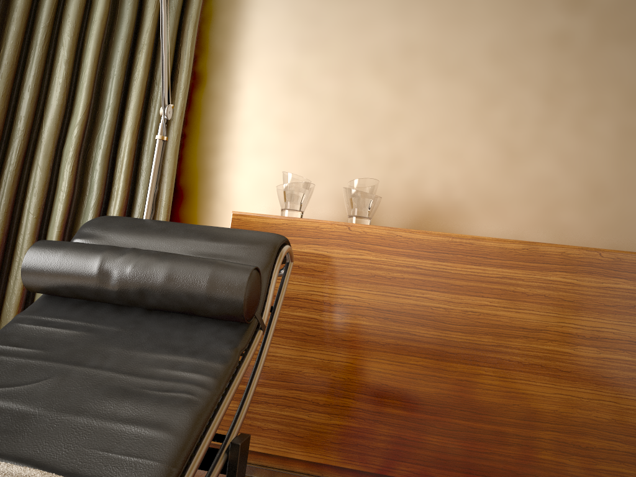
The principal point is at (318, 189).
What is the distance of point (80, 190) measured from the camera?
2.19 metres

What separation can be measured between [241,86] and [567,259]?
1.60m

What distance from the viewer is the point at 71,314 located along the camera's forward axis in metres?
1.29

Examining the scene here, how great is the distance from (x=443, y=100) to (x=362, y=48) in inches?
17.6

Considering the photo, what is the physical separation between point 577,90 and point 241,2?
1598 mm

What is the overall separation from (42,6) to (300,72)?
1.09 metres

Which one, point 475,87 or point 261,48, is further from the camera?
point 261,48

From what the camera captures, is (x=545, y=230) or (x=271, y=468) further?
(x=545, y=230)

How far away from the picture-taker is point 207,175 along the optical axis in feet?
8.37

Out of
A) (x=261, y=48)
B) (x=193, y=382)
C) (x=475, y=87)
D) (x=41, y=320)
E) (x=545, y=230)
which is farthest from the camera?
(x=261, y=48)

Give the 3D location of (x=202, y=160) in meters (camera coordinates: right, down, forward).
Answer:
(-0.54, -0.13, 2.57)

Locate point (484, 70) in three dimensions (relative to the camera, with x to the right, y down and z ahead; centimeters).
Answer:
(74, -52, 243)

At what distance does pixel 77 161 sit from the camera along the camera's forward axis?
2.15m

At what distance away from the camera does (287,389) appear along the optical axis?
1891 millimetres

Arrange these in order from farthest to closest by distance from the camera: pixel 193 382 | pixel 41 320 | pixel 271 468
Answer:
1. pixel 271 468
2. pixel 41 320
3. pixel 193 382

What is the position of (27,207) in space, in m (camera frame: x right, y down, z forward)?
(-1.10, 0.07, 2.07)

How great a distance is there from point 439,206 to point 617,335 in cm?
84

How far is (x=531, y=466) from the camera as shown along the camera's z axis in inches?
68.0

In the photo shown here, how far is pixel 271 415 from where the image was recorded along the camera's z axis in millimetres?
1883

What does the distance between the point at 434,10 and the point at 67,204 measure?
5.85ft

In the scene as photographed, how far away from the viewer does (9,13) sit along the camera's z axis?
207 centimetres

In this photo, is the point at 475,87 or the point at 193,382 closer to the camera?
the point at 193,382

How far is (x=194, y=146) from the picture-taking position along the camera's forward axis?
259 cm
